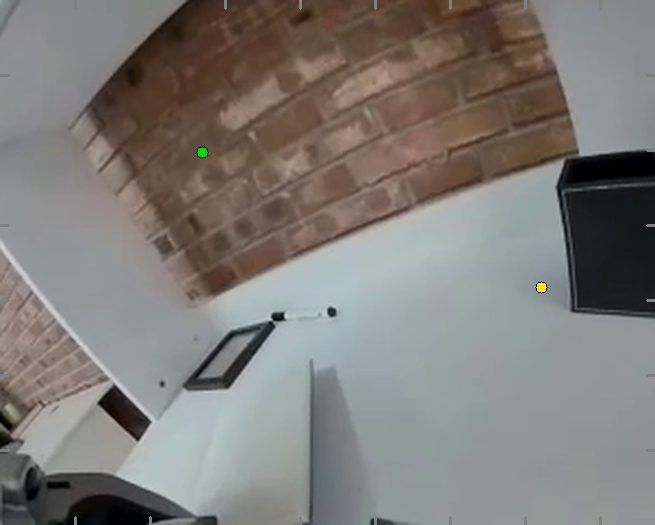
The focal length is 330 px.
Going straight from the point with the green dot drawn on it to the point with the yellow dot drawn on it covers 56.3 cm.
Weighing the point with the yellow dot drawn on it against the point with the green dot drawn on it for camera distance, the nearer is the point with the yellow dot drawn on it.
